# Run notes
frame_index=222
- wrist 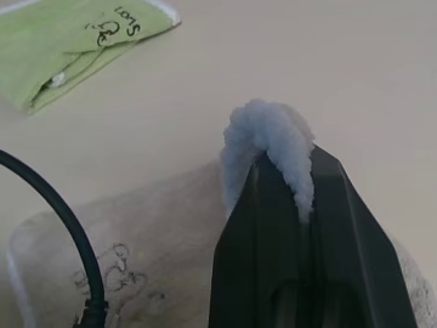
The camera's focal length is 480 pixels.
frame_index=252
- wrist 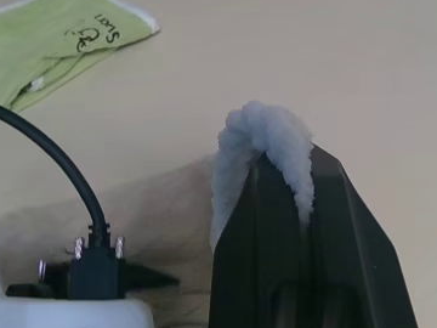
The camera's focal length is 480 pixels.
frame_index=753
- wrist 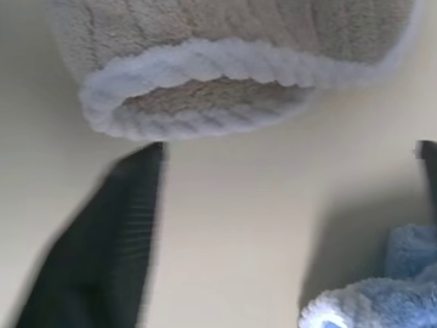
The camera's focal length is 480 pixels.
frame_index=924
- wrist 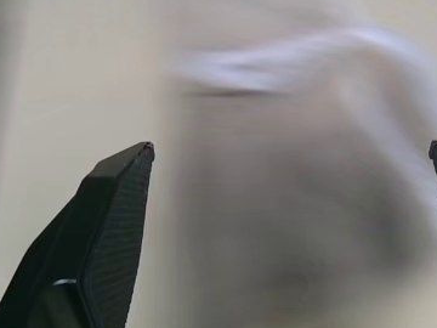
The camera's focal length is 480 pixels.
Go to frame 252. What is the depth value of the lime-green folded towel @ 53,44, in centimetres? About 45.8 cm.
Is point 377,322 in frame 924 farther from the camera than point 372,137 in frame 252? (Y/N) N.
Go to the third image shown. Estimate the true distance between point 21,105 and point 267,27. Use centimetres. About 9.0 cm.
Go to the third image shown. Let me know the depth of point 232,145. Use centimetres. About 18.0 cm.
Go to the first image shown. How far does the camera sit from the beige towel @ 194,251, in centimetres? About 32.9 cm.
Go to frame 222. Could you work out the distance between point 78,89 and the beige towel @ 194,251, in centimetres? About 21.7 cm.
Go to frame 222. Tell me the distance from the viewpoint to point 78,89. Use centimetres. About 45.8 cm.
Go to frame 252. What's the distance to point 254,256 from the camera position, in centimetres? About 9.0 cm.
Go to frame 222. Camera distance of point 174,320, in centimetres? About 30.0 cm.
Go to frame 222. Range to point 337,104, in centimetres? About 37.2 cm.
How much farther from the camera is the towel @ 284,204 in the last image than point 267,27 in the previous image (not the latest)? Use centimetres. 5.6 cm.
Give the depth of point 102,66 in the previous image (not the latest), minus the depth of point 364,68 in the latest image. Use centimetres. -10.5 cm.
